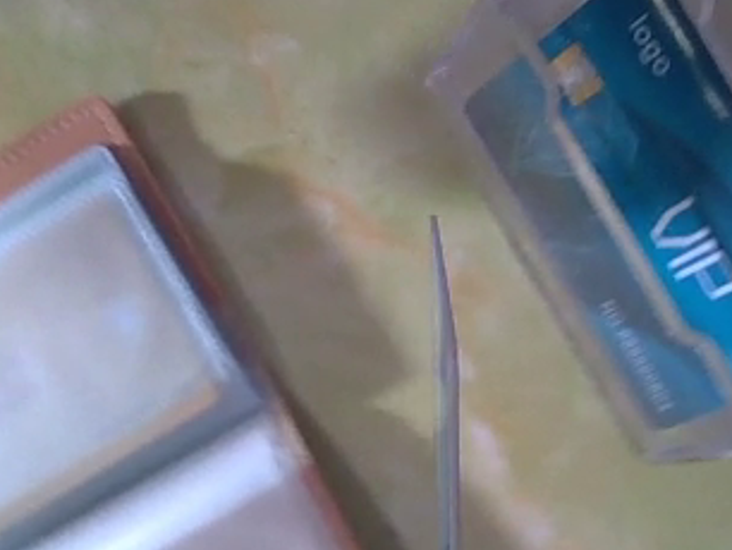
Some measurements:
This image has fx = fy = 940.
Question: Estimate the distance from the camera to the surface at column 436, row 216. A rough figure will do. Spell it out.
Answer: Two hundred nineteen millimetres.

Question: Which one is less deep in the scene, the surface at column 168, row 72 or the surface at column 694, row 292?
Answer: The surface at column 694, row 292.

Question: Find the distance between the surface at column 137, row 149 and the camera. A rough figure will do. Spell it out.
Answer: Two hundred twenty-nine millimetres.

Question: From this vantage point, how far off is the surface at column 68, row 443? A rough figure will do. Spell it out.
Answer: Two hundred thirteen millimetres.

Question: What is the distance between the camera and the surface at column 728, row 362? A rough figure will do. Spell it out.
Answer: One hundred seventy-three millimetres.

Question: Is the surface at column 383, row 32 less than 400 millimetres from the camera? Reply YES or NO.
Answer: YES.

